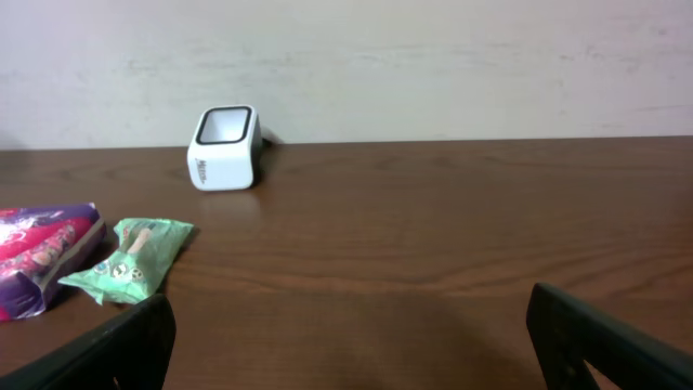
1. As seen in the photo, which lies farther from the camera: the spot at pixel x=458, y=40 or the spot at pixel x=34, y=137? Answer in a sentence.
The spot at pixel x=34, y=137 is farther.
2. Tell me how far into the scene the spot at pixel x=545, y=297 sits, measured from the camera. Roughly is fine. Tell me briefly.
9 cm from the camera.
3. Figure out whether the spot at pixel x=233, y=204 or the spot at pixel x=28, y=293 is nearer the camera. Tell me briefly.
Closer: the spot at pixel x=28, y=293
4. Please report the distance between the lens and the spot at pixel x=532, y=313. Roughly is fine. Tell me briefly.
Roughly 9 cm.
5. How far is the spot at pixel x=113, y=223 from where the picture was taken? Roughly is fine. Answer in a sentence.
I'd estimate 44 cm.
